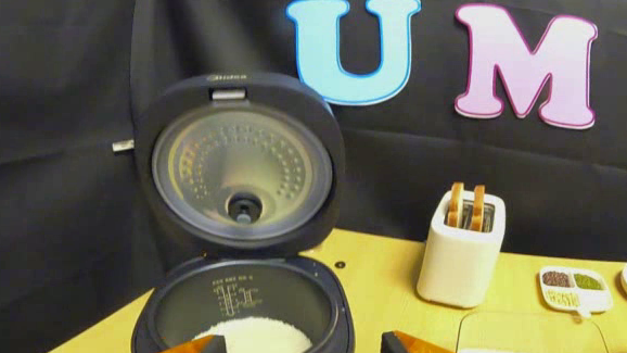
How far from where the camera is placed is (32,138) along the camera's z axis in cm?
65.7

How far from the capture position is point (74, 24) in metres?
0.708

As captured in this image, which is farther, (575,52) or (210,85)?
(575,52)

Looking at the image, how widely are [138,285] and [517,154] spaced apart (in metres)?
1.193

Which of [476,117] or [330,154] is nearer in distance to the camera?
[330,154]

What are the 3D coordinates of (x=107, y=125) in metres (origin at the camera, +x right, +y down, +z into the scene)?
(-0.606, -0.173, 0.887)

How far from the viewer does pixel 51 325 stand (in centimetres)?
67.7

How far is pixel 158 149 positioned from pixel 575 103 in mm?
811

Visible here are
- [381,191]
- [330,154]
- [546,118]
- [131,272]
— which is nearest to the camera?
[330,154]

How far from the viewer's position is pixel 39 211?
687mm

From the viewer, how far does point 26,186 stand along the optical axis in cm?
65.0

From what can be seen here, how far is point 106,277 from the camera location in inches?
34.88

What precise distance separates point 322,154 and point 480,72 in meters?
0.537

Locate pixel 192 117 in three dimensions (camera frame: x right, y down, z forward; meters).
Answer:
(-0.120, -0.067, 0.326)

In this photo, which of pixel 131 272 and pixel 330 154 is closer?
pixel 330 154

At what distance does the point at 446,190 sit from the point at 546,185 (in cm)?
25.0

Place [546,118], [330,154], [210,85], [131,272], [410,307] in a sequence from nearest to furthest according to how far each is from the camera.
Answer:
[210,85], [330,154], [410,307], [546,118], [131,272]

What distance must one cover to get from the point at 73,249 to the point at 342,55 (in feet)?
3.034

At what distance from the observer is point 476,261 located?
47.6 centimetres

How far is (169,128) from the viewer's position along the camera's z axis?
1.083 ft

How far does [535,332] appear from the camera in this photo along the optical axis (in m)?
0.420

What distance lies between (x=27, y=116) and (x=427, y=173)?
1006 millimetres

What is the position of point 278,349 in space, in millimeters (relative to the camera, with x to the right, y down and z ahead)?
(-43, 242, 378)
